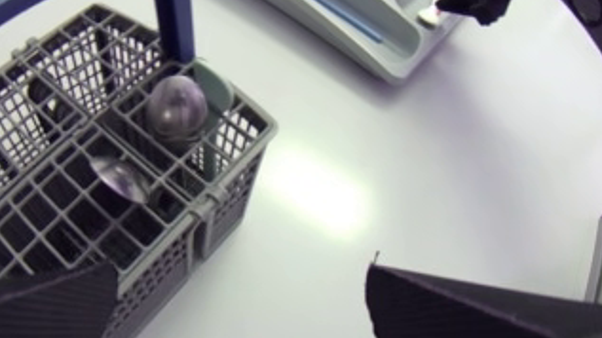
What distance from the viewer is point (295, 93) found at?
0.39m

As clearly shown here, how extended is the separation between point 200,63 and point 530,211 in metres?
0.36

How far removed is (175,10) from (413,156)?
0.868 ft

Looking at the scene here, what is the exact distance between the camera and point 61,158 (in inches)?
7.27

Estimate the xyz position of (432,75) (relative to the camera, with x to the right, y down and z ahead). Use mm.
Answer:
(145, -101, 450)

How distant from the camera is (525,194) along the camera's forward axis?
0.40 metres

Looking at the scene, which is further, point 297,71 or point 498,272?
point 297,71

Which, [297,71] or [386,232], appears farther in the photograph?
[297,71]

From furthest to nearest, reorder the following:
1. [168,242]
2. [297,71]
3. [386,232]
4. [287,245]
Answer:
[297,71] > [386,232] > [287,245] > [168,242]

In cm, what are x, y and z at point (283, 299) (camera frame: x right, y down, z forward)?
(-1.1, 9.3, 29.7)

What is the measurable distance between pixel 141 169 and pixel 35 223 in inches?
2.25

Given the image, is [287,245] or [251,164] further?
[287,245]

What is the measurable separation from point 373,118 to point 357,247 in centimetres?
12.9

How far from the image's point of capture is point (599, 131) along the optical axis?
49.1cm

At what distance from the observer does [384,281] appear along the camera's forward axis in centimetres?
9.7

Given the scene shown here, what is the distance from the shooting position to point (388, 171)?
372 millimetres

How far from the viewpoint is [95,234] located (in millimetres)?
178

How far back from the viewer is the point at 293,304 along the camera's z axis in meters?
0.30

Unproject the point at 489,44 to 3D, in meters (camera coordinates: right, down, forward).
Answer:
(0.250, -0.160, 0.512)

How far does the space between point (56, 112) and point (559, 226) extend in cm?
45.3

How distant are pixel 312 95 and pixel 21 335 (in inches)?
14.00

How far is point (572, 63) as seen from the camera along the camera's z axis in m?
0.56

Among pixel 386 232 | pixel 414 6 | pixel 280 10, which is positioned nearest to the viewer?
pixel 386 232
